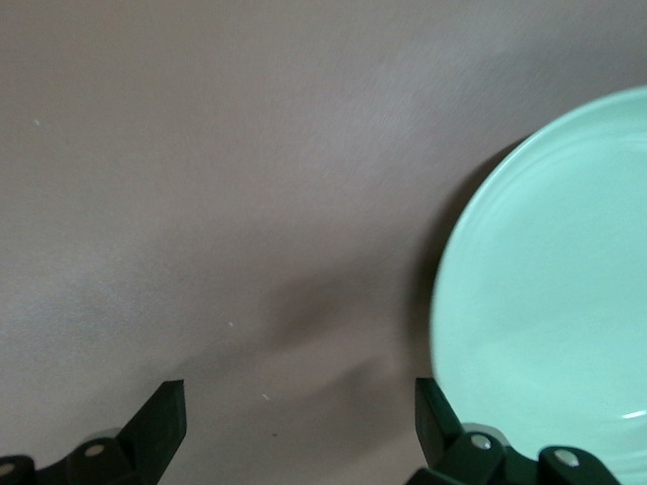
end effector line-up move for the mint green plate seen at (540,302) - 11.5 cm to the right / 2.8 cm up.
the mint green plate along-axis offset from the jaw tips - 2.8 cm.
